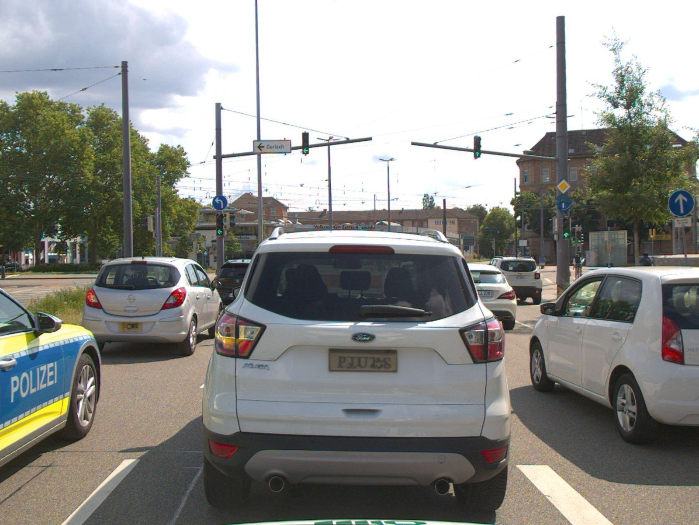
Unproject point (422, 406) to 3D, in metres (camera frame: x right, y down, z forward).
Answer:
(0.36, 0.68, 3.54)

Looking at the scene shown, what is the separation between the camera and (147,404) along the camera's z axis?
23.7ft

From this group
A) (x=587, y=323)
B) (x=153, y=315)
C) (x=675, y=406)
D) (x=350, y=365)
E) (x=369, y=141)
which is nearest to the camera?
(x=350, y=365)

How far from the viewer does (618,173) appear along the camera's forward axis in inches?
791

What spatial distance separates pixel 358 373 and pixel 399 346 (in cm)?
25

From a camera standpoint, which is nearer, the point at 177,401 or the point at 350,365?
the point at 350,365

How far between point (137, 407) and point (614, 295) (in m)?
4.92

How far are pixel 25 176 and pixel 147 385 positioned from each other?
3083 inches

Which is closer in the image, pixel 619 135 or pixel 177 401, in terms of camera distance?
pixel 177 401

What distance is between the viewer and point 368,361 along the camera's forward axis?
365 centimetres

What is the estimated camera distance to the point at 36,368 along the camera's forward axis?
4737 millimetres

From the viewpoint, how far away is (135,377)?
887 cm

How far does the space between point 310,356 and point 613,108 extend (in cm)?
1932

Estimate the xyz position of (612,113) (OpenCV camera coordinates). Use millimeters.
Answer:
(7602, -4095, 20569)

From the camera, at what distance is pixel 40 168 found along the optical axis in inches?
3008

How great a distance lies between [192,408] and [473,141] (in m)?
22.8

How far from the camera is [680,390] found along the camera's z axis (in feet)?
18.6

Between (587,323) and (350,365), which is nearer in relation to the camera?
(350,365)

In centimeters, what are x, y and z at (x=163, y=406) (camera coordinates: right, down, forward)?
(-194, 143, 730)

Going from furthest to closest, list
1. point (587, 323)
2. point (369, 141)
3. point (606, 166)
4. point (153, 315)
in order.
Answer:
point (369, 141), point (606, 166), point (153, 315), point (587, 323)

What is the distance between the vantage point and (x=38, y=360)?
4.80 m

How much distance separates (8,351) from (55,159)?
77754 millimetres

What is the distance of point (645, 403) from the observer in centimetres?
600
